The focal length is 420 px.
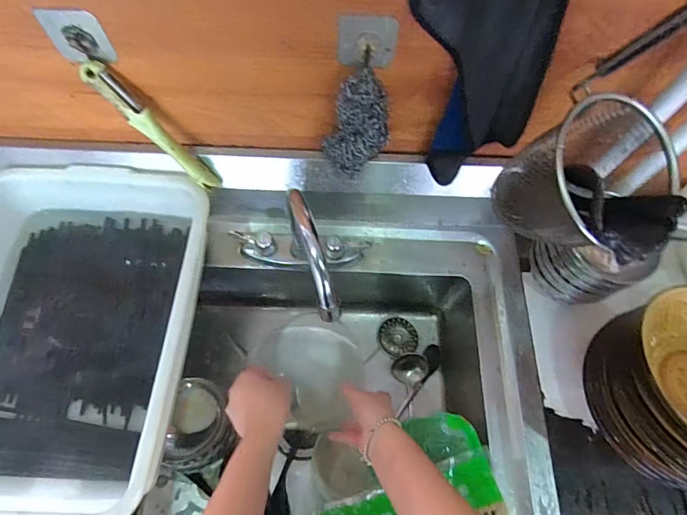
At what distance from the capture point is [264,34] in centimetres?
43.5

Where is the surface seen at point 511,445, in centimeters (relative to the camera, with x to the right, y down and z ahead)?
(21.2, 23.7, 53.3)

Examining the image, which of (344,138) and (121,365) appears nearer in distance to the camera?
(344,138)

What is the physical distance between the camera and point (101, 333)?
557mm

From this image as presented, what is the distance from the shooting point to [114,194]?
57.2 cm

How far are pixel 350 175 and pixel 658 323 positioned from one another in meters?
0.39

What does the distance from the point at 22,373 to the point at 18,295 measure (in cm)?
11.3

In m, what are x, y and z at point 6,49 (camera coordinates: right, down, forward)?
(-0.352, -0.218, 0.441)

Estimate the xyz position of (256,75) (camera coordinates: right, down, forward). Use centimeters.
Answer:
(-9.7, -20.1, 46.8)

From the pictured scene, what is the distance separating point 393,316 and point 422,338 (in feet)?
0.21

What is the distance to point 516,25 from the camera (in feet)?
1.16

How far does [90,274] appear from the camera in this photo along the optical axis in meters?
0.58

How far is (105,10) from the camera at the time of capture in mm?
394

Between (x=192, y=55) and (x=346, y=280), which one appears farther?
(x=346, y=280)

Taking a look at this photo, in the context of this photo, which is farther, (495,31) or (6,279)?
(6,279)

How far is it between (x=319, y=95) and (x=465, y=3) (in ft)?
0.63

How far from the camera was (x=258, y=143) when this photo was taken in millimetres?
554

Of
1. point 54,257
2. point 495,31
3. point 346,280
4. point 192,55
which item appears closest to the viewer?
point 495,31

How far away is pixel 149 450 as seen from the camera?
42.2cm

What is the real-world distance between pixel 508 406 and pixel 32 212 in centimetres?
70.3

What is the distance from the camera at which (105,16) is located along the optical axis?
400 millimetres

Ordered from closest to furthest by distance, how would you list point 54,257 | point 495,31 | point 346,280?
point 495,31, point 54,257, point 346,280
